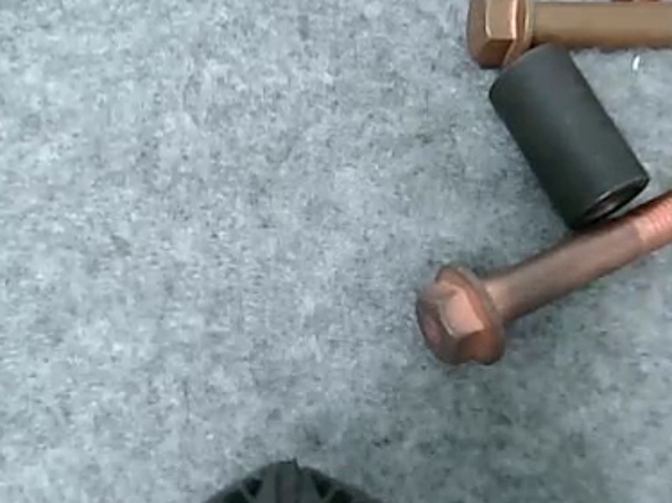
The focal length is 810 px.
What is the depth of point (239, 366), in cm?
16.0
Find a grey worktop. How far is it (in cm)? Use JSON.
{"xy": [29, 188], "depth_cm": 16.9}
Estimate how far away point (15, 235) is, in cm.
16.7
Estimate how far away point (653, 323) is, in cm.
16.5
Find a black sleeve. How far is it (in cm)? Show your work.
Pixel: (568, 133)
Opposite edges: (516, 62), (613, 211)
Apparent size = √((613 − 516)² + (211 − 62)²) = 178 px
True size ≈ 3.6 cm
Depth = focal length × true size ÷ apparent size = 810 × 3.6 ÷ 178 = 16.4 cm
